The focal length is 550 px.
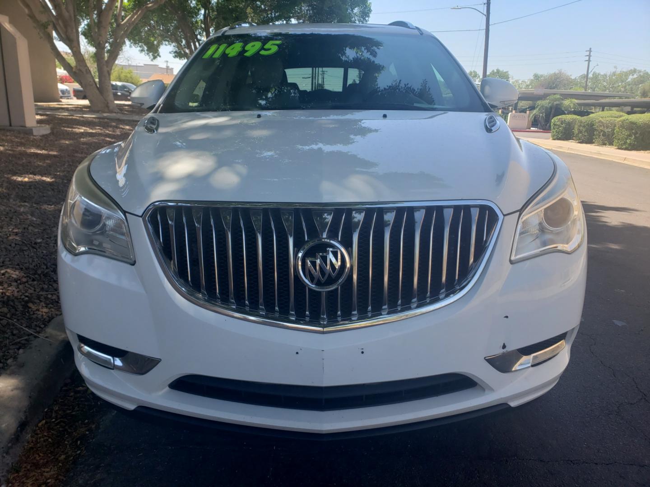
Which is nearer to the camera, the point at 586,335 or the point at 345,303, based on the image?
the point at 345,303

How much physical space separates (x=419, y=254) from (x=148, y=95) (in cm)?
265

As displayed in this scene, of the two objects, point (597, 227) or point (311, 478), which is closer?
point (311, 478)

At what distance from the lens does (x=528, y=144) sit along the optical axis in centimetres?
277

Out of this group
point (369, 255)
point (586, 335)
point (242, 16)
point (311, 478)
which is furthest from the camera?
point (242, 16)

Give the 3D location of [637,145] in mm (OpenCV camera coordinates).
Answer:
(10153, -3193, 17844)

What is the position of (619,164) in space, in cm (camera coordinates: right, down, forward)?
(771, -206, 1436)

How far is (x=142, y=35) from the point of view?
35.6m

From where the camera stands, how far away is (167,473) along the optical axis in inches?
91.4

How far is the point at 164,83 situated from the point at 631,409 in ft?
12.1

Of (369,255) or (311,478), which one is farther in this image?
(311,478)

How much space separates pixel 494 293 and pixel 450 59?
2225 mm

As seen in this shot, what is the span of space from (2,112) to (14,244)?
8.36 metres

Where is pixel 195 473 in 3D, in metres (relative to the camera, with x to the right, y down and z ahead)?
(-0.55, 0.97, 2.32)

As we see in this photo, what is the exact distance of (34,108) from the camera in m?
11.6

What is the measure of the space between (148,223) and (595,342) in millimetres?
2918

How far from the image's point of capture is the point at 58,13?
677 inches

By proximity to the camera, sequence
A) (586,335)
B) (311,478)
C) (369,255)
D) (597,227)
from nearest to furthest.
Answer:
(369,255), (311,478), (586,335), (597,227)

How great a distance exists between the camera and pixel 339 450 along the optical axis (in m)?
2.47

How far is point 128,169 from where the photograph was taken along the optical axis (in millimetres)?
2291

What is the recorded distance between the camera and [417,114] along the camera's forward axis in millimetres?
2920

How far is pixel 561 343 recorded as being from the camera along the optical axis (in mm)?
2160

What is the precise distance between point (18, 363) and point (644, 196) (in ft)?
30.9
